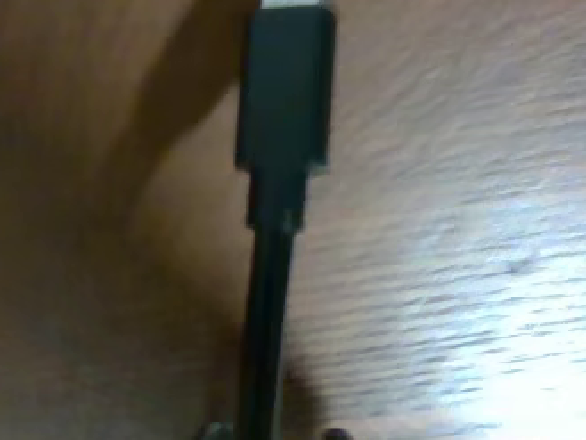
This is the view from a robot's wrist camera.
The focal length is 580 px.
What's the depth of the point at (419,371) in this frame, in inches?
3.8 in

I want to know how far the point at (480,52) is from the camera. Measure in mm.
78 mm

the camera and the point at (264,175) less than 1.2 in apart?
no

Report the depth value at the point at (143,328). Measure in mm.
87 mm

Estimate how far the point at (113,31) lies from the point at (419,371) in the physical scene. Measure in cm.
7.0 cm

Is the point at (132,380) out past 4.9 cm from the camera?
yes

